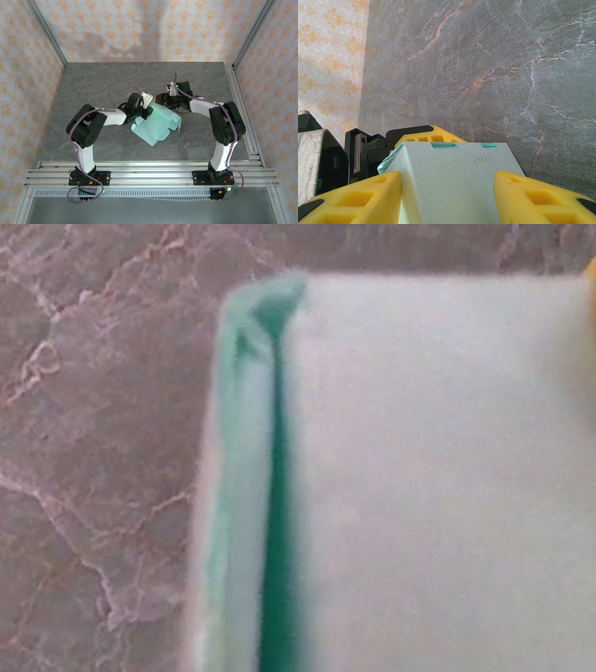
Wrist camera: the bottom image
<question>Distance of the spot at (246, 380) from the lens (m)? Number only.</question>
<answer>0.160</answer>
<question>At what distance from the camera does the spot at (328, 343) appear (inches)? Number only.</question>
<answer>6.5</answer>
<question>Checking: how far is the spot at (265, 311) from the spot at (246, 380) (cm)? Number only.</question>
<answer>1.7</answer>
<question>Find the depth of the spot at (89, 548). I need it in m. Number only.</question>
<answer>0.137</answer>
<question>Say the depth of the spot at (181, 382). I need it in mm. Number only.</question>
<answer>157</answer>
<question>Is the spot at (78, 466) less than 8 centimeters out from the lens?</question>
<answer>No.</answer>
